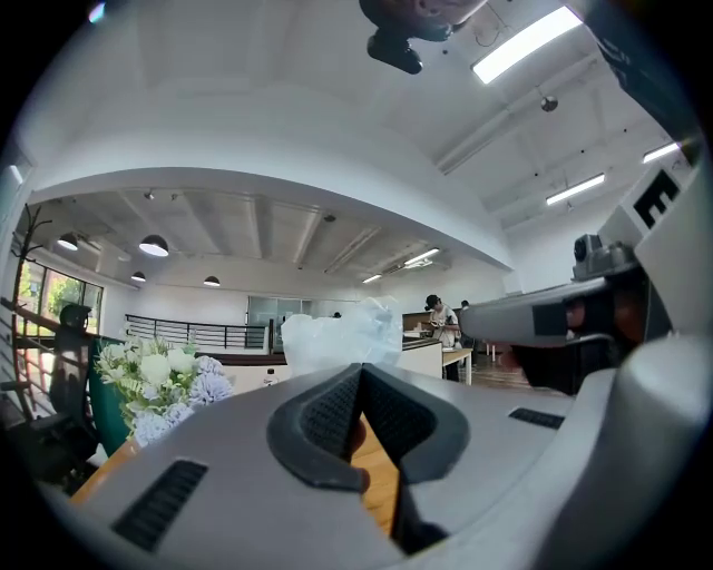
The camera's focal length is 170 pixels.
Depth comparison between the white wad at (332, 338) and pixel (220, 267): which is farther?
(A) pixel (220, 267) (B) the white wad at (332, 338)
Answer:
A
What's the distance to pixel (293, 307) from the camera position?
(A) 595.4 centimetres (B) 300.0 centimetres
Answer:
A
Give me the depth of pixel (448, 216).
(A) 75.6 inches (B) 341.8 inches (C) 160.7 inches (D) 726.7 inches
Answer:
A
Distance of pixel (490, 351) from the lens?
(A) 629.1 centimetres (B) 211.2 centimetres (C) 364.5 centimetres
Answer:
C
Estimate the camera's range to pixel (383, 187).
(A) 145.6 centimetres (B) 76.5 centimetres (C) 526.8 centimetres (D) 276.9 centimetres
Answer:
A
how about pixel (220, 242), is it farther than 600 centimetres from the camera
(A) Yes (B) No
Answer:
B
